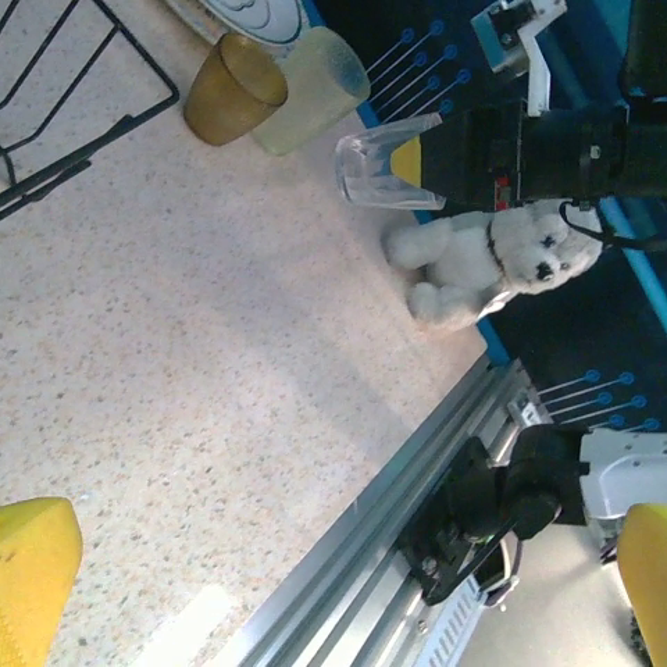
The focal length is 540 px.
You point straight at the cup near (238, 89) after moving 9.2 centimetres to the left and 5.0 centimetres up.
